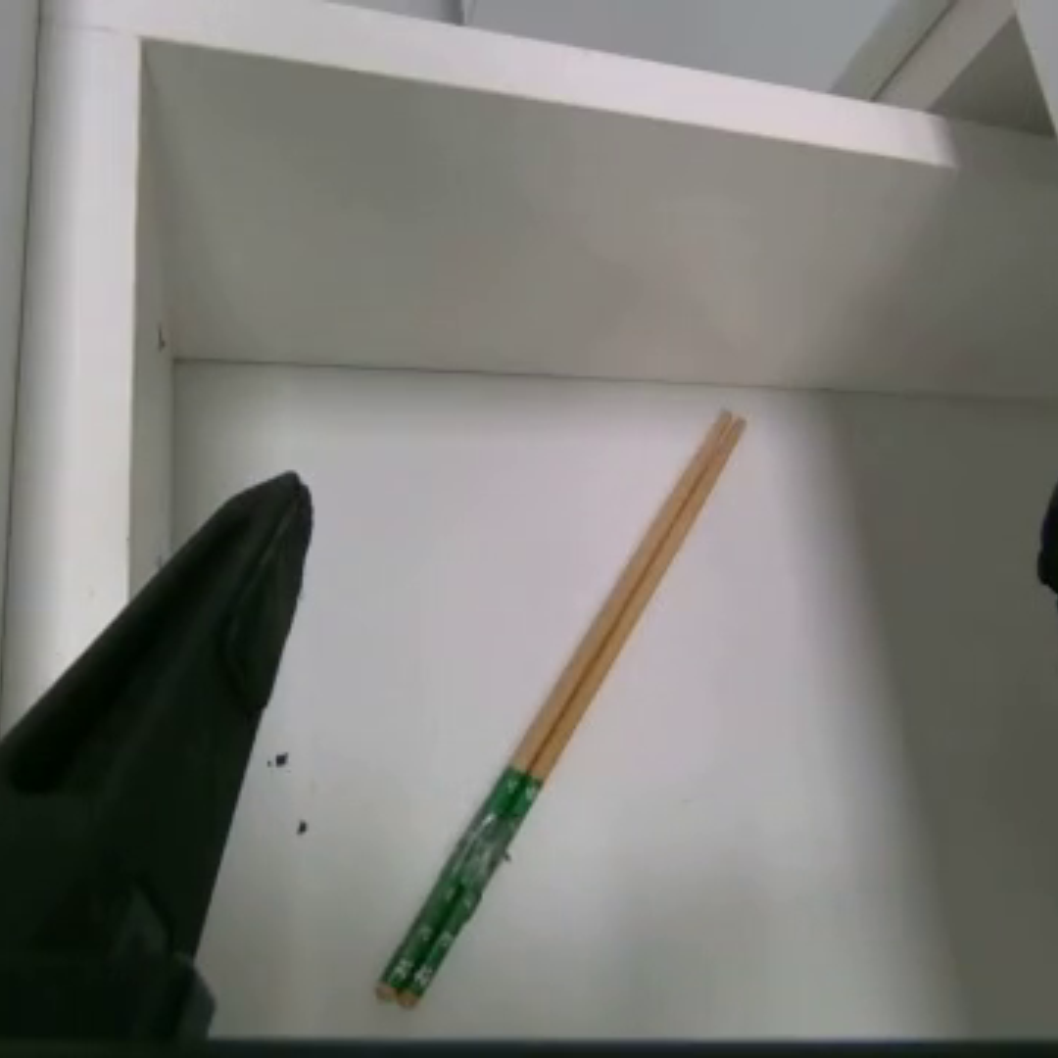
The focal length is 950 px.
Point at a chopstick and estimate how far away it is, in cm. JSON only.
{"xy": [486, 839], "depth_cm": 28.9}
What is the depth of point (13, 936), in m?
0.064
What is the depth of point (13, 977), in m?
0.061
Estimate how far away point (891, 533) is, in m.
0.372
